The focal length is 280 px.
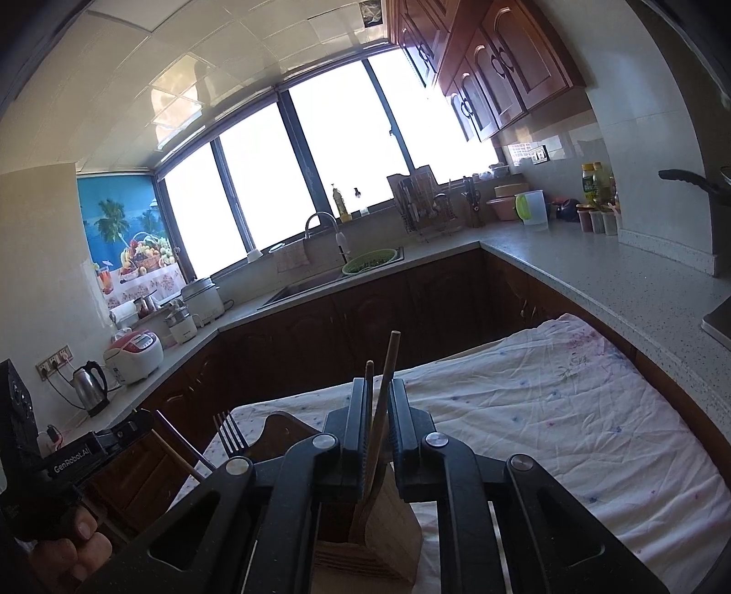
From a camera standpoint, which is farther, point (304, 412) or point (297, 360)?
point (297, 360)

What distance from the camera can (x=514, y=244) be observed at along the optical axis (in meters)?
0.877

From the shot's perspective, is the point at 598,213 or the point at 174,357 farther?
the point at 174,357

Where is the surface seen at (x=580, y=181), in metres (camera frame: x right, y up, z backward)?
(0.902, 0.574, -0.867)

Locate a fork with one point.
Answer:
[230, 432]

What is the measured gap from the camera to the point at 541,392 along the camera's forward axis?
0.333 metres

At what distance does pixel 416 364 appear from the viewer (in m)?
1.365

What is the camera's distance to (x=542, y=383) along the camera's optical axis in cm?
34.6

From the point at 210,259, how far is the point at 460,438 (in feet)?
7.638

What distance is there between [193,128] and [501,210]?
2.360m

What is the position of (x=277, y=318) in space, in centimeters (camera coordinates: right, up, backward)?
(-46.5, -2.2, -134.4)

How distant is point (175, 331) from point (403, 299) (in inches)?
51.22

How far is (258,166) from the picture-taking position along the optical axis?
1.772 m

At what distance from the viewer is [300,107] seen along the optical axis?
158.8cm

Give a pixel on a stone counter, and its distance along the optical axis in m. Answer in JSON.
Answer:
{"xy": [608, 274], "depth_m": 0.436}

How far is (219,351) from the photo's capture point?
137.1 cm

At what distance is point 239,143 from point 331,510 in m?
2.337

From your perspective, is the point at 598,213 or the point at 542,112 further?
the point at 542,112

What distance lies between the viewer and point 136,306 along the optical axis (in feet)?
4.428
